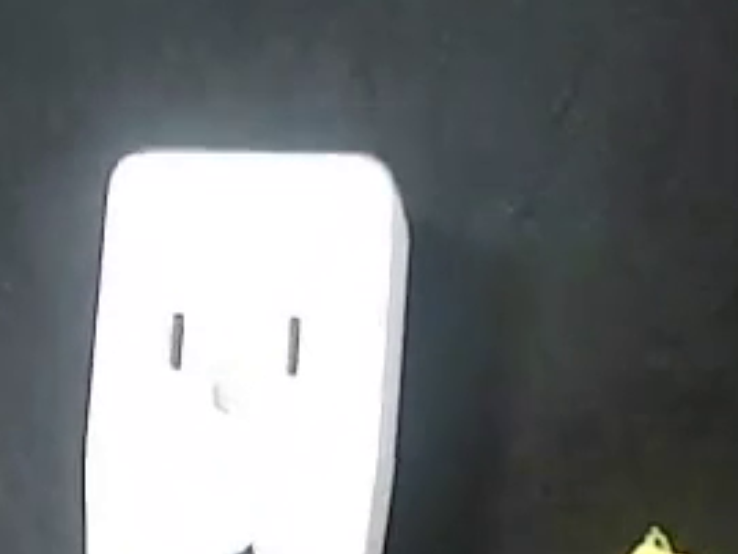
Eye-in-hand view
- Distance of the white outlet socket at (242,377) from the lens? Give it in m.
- 0.134 meters
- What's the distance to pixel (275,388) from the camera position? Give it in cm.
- 13.3 centimeters
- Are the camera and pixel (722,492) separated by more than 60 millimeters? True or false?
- True
